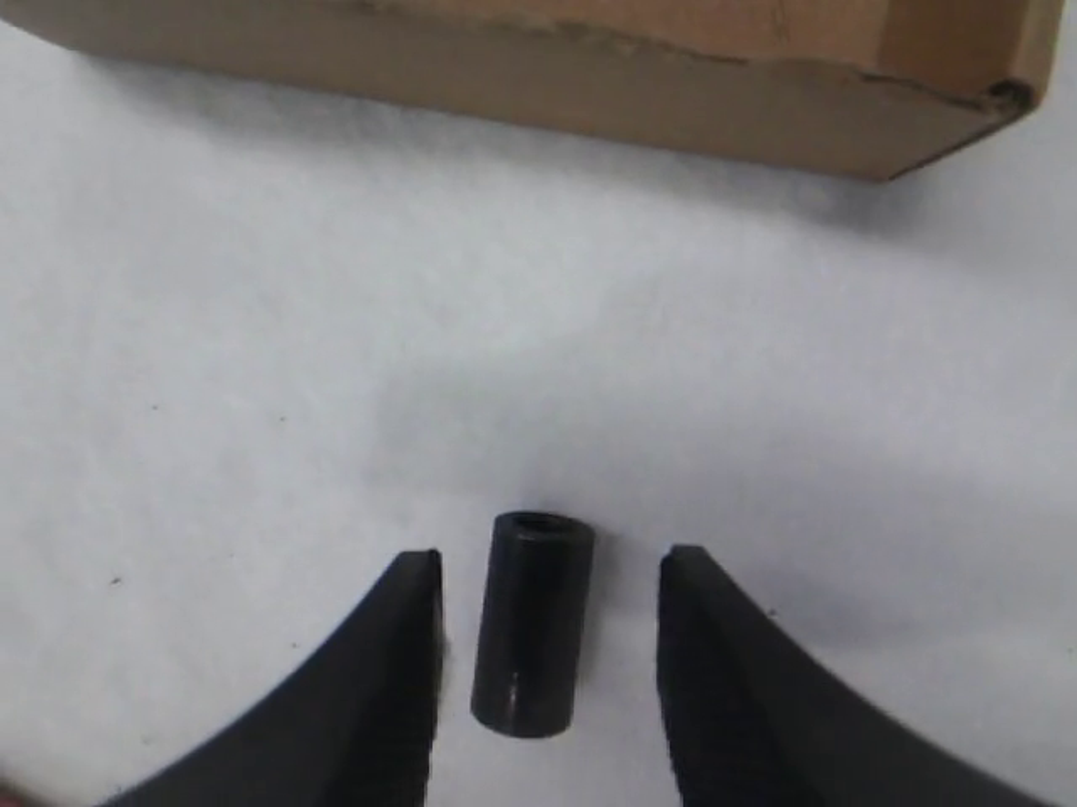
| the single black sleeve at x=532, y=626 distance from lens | 14.1 centimeters |
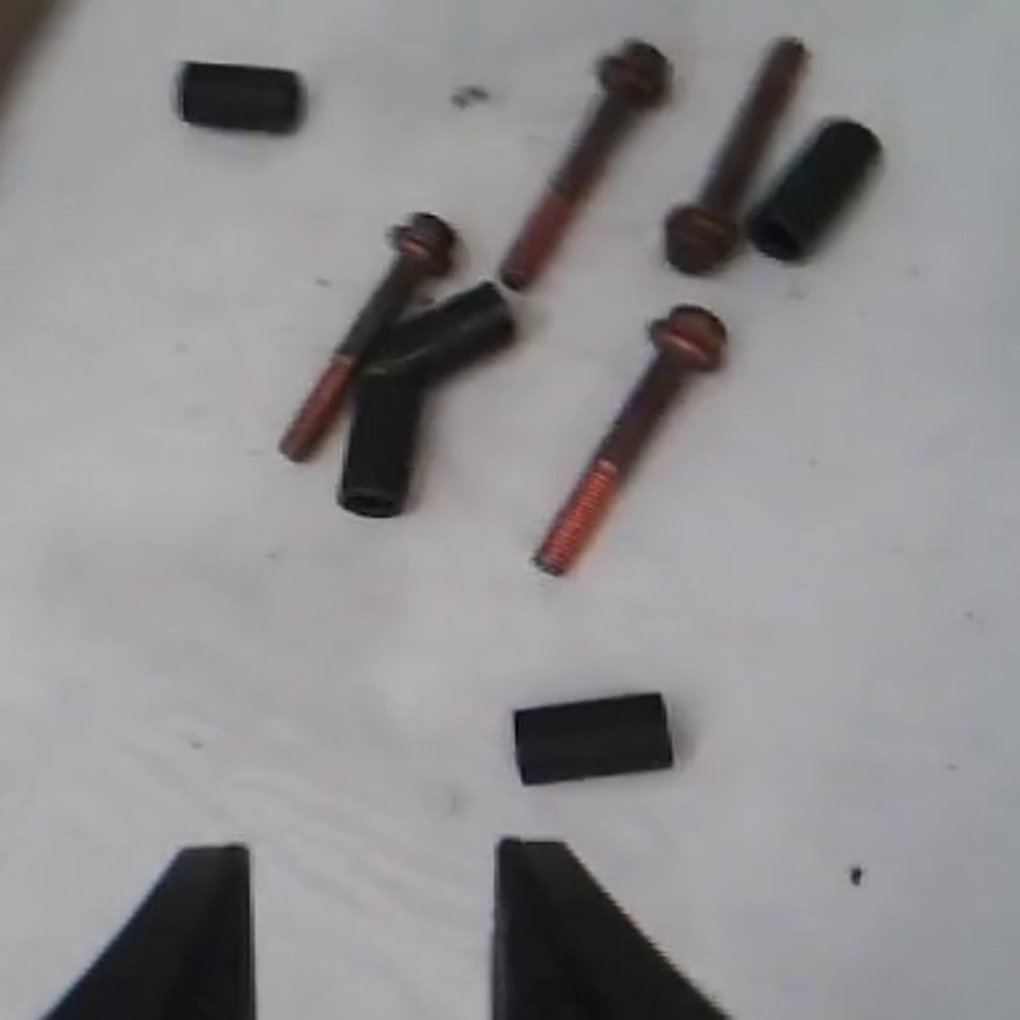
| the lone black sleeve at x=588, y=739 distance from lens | 29.4 centimeters |
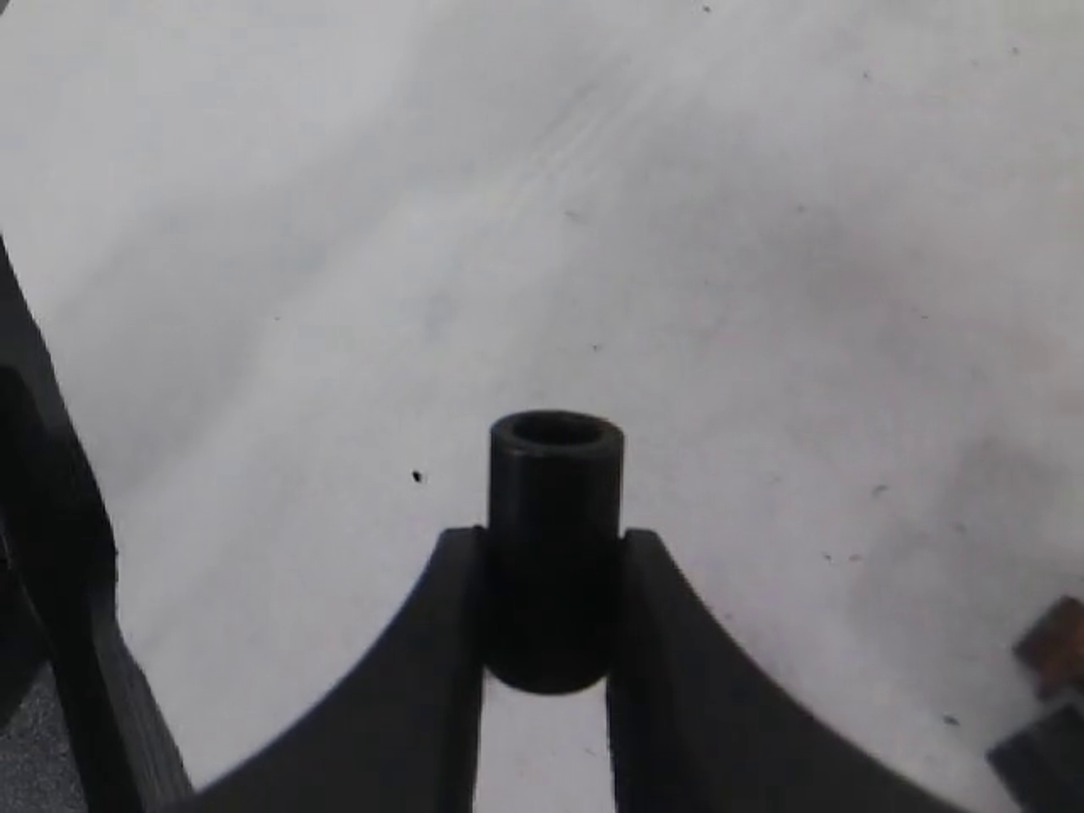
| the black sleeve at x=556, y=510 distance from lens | 10.5 centimeters |
